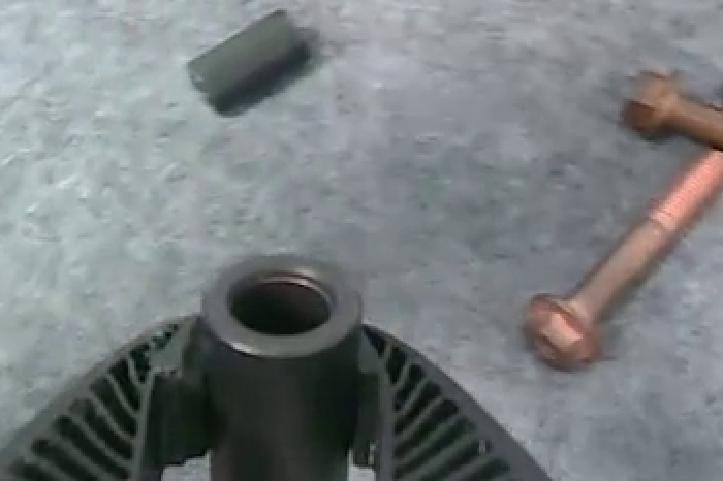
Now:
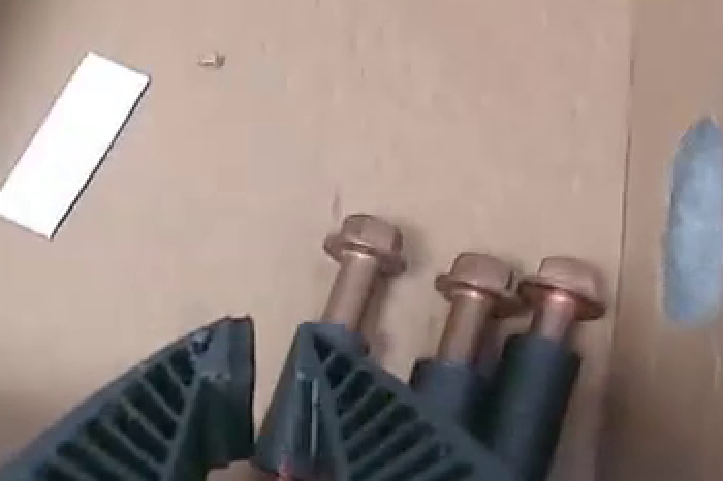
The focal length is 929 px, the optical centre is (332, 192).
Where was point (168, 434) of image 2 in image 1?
on the gripper
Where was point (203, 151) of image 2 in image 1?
out of view
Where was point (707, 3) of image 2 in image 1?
out of view
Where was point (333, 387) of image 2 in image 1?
on the gripper
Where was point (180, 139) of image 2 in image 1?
out of view
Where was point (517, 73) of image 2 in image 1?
out of view
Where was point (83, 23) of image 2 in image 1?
out of view
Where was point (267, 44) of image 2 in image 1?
out of view
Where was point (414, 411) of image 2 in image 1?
on the gripper
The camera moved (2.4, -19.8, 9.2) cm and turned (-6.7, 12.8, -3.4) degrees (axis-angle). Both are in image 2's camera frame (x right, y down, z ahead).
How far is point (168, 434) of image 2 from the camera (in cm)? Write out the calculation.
Match in image 1: it moves with the camera, so can't triangulate
Estimated depth ≈ 11.1 cm
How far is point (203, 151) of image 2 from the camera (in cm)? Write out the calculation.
Match in image 1: out of view, so can't triangulate
Estimated depth ≈ 24.4 cm
